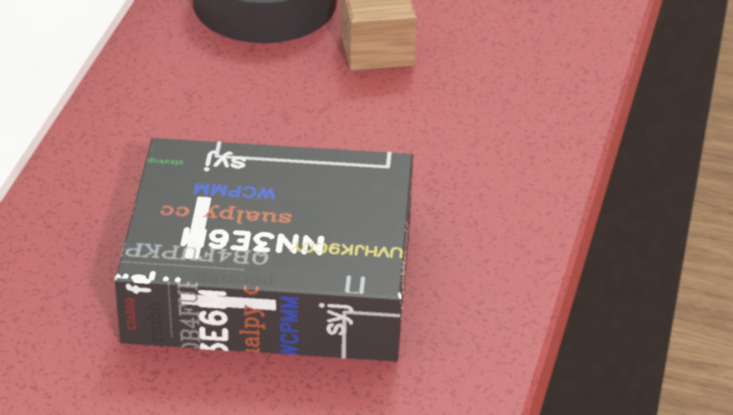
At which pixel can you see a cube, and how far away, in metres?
[379,33], 0.721 metres

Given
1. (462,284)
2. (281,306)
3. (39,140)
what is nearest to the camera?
(281,306)

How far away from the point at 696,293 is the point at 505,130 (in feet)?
4.41

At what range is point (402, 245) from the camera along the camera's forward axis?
0.61 meters

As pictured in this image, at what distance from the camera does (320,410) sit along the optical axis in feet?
1.96

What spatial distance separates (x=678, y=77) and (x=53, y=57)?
688 mm

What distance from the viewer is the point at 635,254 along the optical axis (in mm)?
1438

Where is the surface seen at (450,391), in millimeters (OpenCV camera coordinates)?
(26, 58, 605)

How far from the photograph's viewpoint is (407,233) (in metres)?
0.63

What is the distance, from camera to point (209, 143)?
25.63 inches

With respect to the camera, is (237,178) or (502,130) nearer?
(237,178)

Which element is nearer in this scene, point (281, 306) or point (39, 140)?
point (281, 306)

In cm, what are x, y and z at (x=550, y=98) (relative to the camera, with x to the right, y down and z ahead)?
(6.9, -4.1, 72.1)

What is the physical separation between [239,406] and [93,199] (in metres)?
0.11

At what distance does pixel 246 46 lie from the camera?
0.74 meters

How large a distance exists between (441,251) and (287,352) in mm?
72

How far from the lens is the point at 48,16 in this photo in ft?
2.44

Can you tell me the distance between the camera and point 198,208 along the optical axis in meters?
0.62
